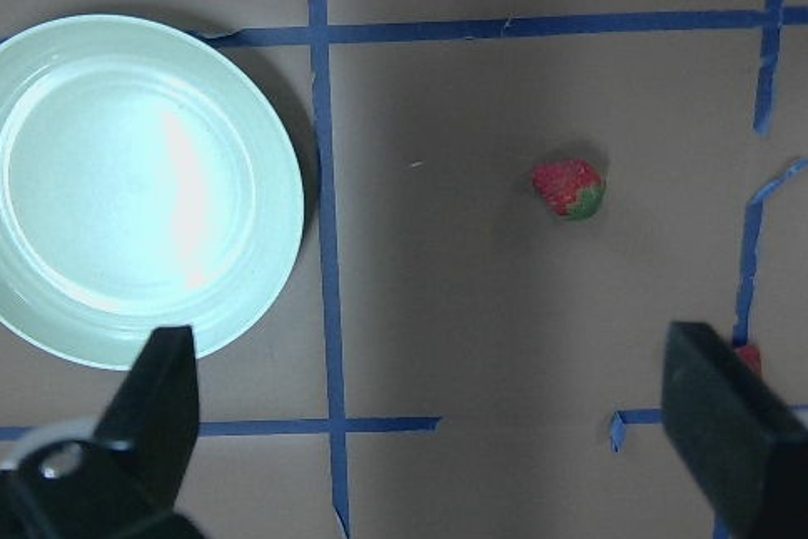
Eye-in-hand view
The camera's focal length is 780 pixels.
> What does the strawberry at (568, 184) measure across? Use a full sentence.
Side to side, the width of the strawberry at (568, 184) is about 1.4 in.
